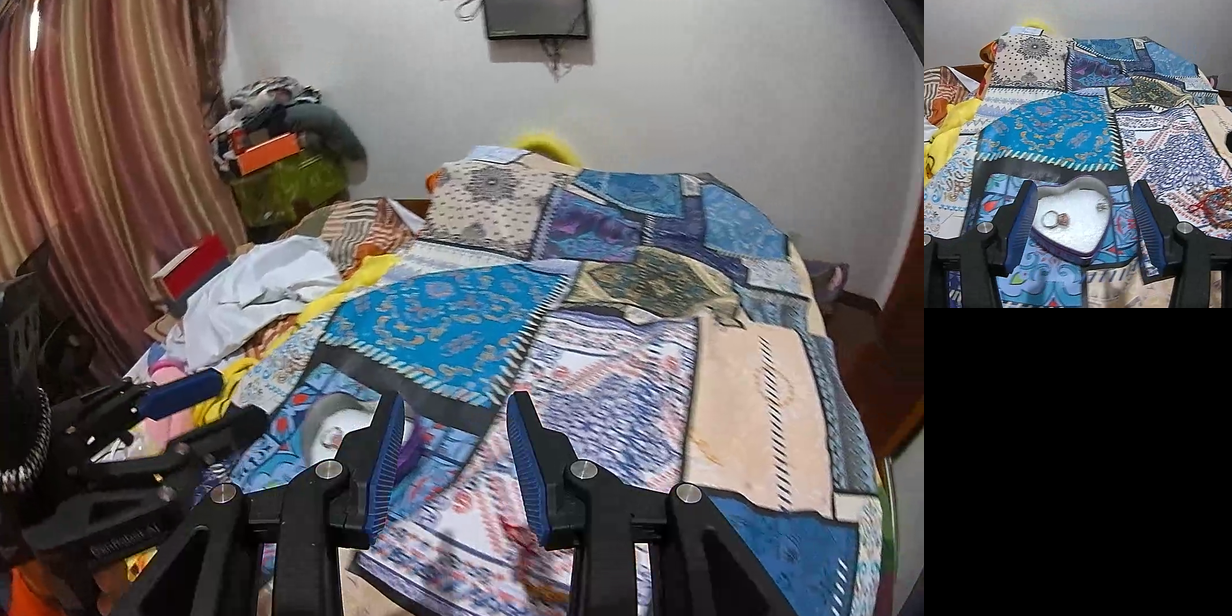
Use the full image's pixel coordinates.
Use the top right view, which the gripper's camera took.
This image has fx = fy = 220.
The camera sees the purple heart-shaped tin located at (1079, 252) at a depth of eight inches.
Looking through the camera, the spot at pixel (1029, 37) is about twenty-four inches away.
From the viewpoint of this photo, the spot at pixel (1068, 201) is ten inches away.
